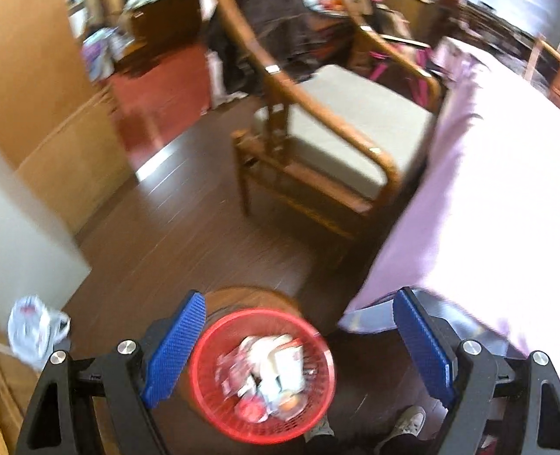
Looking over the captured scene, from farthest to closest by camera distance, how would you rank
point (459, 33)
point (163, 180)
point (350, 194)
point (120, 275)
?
point (459, 33), point (163, 180), point (120, 275), point (350, 194)

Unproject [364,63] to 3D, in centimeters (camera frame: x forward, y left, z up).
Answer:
(83.2, -30.6, 61.4)

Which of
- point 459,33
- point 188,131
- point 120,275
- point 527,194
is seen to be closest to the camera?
point 527,194

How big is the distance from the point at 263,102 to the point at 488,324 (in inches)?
69.38

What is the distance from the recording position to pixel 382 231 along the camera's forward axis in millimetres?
1079

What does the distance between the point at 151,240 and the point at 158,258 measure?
0.100 m

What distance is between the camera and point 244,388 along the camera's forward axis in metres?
0.389

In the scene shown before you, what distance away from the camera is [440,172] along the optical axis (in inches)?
13.43

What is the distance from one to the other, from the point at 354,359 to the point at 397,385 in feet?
0.663

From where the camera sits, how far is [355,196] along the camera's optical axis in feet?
2.233

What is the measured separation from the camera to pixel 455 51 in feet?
4.247

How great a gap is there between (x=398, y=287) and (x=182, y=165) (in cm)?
131.9

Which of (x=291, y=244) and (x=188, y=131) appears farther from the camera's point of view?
(x=188, y=131)

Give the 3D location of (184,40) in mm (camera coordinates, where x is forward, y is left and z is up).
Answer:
(2534, 1217, 2251)

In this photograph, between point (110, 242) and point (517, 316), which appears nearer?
point (517, 316)

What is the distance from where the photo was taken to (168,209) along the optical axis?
1.175 metres

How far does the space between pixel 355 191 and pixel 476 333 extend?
0.538m

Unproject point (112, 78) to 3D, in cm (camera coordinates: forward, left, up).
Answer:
(217.1, 186.6, 159.1)

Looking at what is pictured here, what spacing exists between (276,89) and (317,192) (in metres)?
0.314

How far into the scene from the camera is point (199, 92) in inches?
75.15

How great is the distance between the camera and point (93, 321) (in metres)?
0.872

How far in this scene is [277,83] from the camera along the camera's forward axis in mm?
503

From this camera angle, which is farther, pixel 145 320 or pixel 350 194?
pixel 145 320
